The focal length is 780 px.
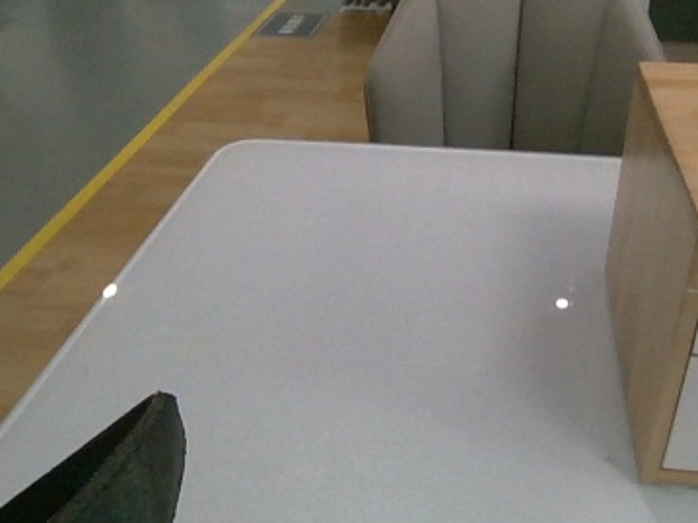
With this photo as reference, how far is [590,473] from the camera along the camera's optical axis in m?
0.531

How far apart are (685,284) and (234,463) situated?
33.1 cm

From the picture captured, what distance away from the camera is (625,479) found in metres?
0.523

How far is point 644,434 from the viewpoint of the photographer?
506mm

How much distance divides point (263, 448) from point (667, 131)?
0.360 m

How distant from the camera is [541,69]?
43.96 inches

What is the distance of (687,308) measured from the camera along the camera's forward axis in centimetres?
42.5

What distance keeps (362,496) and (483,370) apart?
0.160 m

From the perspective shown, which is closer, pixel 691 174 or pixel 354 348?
pixel 691 174

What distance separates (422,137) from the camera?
45.46 inches

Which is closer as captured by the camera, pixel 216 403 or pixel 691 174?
pixel 691 174

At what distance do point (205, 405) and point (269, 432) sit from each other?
0.062 metres

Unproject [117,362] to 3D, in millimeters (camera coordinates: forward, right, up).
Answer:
(663, -191, -84)

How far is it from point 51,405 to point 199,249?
0.790ft

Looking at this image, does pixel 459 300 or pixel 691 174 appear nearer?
pixel 691 174

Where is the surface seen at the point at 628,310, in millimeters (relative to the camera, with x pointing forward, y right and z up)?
(587, 218, -38)

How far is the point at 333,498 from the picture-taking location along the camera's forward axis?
53.0cm

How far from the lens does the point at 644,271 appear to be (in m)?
0.533

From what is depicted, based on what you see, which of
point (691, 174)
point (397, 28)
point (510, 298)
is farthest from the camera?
point (397, 28)

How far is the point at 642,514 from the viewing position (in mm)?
499

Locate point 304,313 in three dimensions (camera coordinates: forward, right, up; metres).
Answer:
(0.712, -0.039, -0.048)

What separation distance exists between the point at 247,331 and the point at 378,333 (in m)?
0.114

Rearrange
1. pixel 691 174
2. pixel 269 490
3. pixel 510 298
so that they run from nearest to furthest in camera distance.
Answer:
pixel 691 174, pixel 269 490, pixel 510 298
